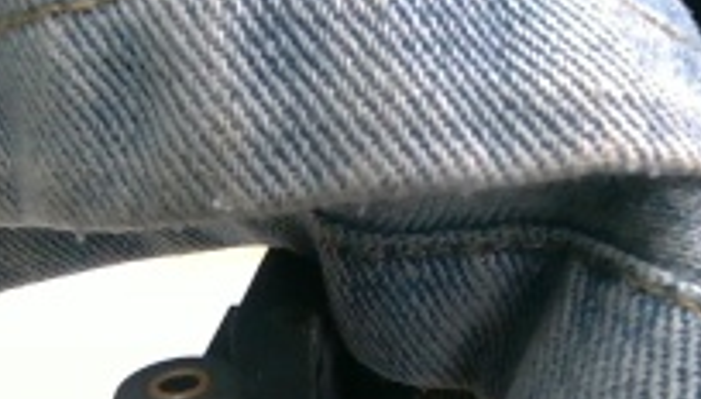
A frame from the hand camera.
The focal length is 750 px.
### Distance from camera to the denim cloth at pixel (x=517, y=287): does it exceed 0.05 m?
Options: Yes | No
Yes

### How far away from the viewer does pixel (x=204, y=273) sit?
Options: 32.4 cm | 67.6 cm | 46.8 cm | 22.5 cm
46.8 cm

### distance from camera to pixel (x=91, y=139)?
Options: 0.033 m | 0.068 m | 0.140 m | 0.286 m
0.068 m

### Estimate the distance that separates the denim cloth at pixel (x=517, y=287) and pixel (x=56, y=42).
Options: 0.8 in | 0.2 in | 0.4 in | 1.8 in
1.8 in

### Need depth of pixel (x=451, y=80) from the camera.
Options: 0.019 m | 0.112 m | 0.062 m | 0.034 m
0.062 m

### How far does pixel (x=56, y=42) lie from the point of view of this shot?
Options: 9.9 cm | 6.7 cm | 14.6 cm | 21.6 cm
6.7 cm

